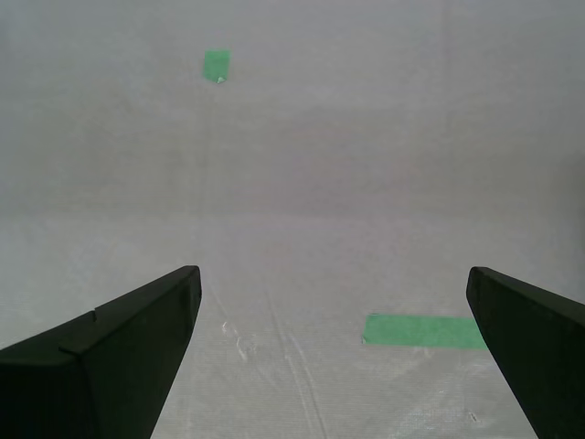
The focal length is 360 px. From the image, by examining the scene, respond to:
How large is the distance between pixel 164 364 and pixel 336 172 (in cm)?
17.6

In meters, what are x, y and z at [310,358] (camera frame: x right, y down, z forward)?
(0.006, 0.081, 0.215)

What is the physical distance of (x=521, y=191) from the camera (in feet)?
0.774

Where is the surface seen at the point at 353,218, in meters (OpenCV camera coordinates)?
(0.034, -0.003, 0.232)

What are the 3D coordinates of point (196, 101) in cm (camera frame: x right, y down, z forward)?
(-7.1, -8.4, 24.7)

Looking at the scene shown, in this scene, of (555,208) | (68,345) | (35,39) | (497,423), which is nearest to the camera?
(68,345)

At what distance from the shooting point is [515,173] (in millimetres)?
238

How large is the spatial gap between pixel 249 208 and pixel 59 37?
0.626ft

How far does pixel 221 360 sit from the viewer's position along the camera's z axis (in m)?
0.214

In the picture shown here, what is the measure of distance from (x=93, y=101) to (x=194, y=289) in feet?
0.694

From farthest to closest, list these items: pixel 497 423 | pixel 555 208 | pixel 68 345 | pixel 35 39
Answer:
1. pixel 35 39
2. pixel 555 208
3. pixel 497 423
4. pixel 68 345

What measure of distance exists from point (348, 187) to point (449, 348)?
117mm

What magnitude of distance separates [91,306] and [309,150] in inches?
6.67

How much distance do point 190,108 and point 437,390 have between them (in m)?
0.240

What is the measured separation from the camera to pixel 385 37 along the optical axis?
0.256 m

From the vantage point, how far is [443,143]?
242 millimetres

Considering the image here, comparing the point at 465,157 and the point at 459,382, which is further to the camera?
the point at 465,157

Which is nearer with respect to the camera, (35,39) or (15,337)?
(15,337)

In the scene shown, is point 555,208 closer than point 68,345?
No

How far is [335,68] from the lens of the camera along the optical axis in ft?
0.825

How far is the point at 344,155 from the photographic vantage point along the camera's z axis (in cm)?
24.0

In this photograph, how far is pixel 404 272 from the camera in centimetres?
22.5

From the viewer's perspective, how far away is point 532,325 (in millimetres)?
80
